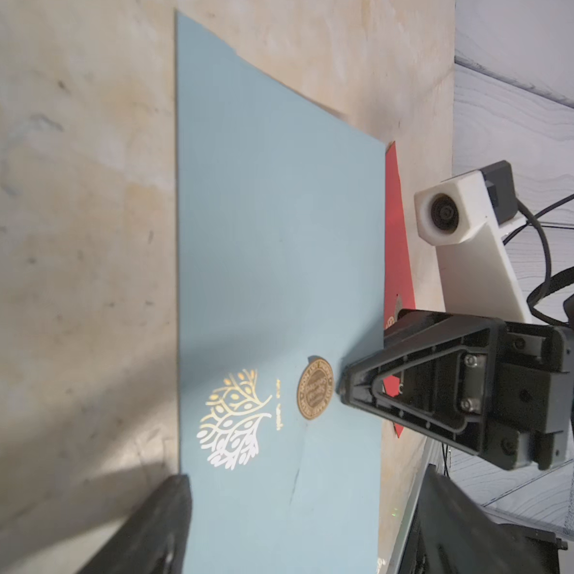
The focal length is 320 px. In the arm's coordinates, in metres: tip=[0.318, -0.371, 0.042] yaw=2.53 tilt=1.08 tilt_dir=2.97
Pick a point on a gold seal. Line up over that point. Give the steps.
Gold seal: at (314, 395)
Where the gripper would land: (237, 461)
Gap right in the picture ~ 0.040 m
Gap up in the picture ~ 0.010 m
Picture right, in the arm's axes = (cos(yaw), sin(yaw)) = (cos(2.53), sin(2.53)) = (-0.819, 0.574)
Picture up, in the arm's axes = (-sin(yaw), cos(yaw)) = (-0.574, -0.819)
Move = gap right * picture right + gap up * picture up = 0.040 * (-0.819, 0.574) + 0.010 * (-0.574, -0.819) = (-0.038, 0.015) m
Target = tip + move = (0.318, -0.371) + (-0.038, 0.015) = (0.280, -0.356) m
Distance to move = sqrt((-0.038)**2 + 0.015**2) = 0.041 m
Already lined up (within 0.02 m)? 0.041 >= 0.02, so no
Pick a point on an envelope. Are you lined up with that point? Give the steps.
Envelope: at (275, 245)
Where the gripper would land: (237, 461)
Gap right in the picture ~ 0.020 m
Gap up in the picture ~ 0.066 m
Picture right, in the arm's axes = (cos(yaw), sin(yaw)) = (cos(2.53), sin(2.53)) = (-0.819, 0.574)
Picture up, in the arm's axes = (-sin(yaw), cos(yaw)) = (-0.574, -0.819)
Move = gap right * picture right + gap up * picture up = 0.020 * (-0.819, 0.574) + 0.066 * (-0.574, -0.819) = (-0.054, -0.043) m
Target = tip + move = (0.318, -0.371) + (-0.054, -0.043) = (0.264, -0.414) m
Distance to move = sqrt((-0.054)**2 + (-0.043)**2) = 0.069 m
Lined up (within 0.02 m)? 0.069 >= 0.02, so no
